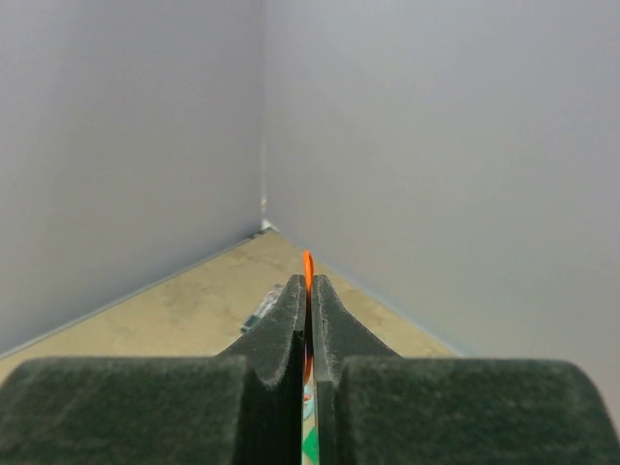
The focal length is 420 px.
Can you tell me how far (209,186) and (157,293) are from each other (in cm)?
24.8

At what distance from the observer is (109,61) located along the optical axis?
25.97 inches

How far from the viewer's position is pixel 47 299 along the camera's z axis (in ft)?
2.50

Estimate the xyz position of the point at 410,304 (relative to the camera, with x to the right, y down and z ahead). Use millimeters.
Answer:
(193, 140, 811)

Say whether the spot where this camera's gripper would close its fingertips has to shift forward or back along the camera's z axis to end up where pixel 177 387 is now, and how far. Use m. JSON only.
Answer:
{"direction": "back", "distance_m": 0.117}

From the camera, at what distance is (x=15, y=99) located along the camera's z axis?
1.950ft

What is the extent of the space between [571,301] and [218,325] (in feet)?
1.89

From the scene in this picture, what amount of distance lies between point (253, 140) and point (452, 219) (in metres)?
0.48

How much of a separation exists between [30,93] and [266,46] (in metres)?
0.43

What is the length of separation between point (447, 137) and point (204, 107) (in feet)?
1.51

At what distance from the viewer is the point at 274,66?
0.84 meters

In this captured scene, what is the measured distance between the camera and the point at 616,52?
0.45 m

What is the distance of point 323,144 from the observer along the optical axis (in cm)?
82.3

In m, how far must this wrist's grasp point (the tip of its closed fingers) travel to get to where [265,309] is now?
0.68

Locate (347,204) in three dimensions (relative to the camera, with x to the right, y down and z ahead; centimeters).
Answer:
(7.3, -5.4, 83.6)

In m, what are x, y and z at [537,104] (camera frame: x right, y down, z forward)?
(0.281, -0.159, 0.518)

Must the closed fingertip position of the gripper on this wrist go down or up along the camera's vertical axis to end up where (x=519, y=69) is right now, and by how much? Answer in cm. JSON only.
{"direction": "up", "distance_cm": 22.0}

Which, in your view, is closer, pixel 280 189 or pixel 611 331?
pixel 611 331

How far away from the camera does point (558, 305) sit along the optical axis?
1.951 feet

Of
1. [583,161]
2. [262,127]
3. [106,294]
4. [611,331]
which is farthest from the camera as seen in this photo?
[262,127]

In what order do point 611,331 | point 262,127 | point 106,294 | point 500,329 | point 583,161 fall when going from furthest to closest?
point 262,127 > point 106,294 > point 500,329 > point 611,331 > point 583,161

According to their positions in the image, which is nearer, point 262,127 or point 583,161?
point 583,161

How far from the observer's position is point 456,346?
2.508 ft

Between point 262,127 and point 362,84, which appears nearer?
point 362,84

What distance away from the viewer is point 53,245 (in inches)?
28.62

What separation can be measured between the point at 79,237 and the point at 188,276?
0.733ft

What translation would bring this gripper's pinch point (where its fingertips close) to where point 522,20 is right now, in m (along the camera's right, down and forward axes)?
(0.253, -0.269, 0.348)
